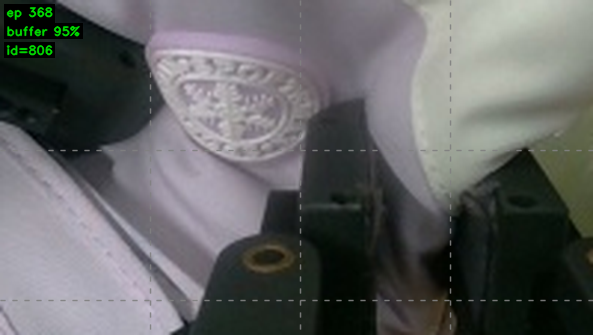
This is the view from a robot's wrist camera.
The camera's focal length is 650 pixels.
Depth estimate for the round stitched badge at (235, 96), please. 86 millimeters.
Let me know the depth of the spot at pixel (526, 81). 75 millimeters.
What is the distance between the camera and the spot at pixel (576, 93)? 76 millimeters.
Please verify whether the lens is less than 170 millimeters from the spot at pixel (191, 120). Yes.
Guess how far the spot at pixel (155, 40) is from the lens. 86 millimeters.
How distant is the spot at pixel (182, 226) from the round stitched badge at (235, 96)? 23 millimeters.
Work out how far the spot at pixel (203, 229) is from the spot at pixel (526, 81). 50 millimeters.
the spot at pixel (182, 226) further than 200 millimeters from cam No.
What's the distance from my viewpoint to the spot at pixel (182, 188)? 97 millimeters.
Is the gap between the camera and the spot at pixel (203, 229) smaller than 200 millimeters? Yes.
